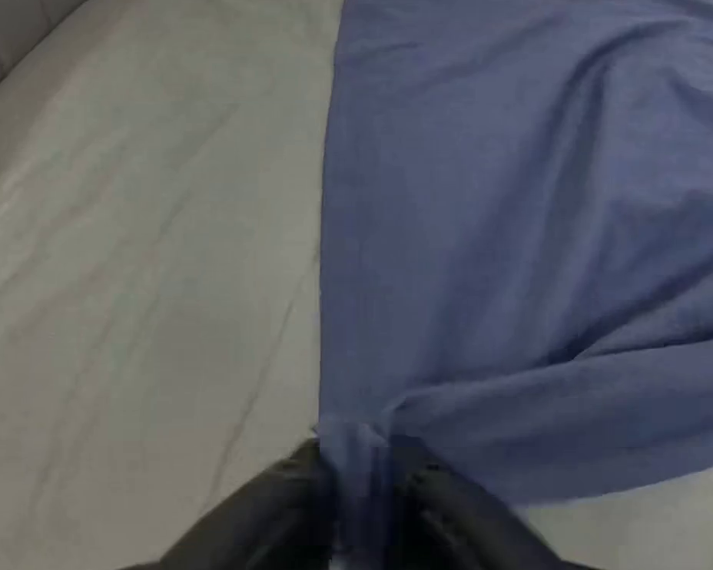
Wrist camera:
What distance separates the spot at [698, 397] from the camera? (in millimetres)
About 138 mm
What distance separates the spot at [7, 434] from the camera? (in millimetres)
About 173 mm
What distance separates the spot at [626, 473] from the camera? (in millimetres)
About 136 mm
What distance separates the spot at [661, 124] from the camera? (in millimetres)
About 217 mm
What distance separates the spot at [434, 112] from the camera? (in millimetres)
About 250 mm
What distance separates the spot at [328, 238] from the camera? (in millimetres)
About 211 mm
